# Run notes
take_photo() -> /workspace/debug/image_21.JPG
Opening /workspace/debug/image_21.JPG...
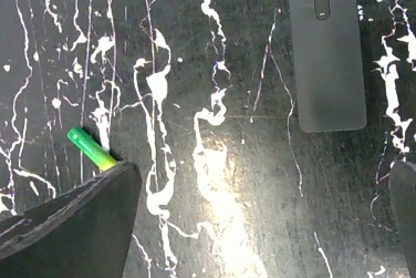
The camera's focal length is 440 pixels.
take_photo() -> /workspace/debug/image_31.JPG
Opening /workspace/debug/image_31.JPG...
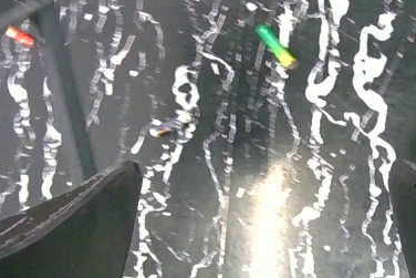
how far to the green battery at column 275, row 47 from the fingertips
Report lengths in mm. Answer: Something like 235 mm.
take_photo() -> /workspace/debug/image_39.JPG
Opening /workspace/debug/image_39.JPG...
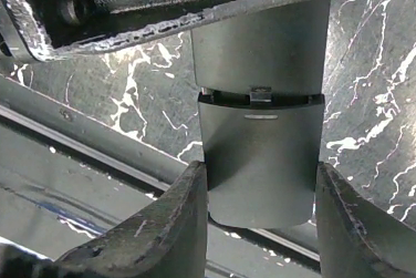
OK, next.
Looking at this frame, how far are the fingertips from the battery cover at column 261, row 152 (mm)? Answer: The gap is 13 mm.
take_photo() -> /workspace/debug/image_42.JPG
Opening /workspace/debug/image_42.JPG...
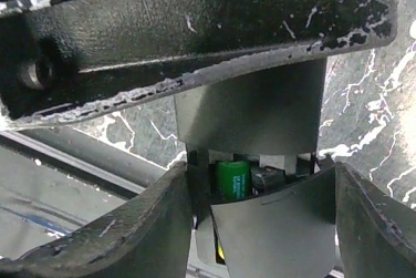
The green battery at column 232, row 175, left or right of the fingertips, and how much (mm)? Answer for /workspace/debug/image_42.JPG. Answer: Close to 10 mm left.
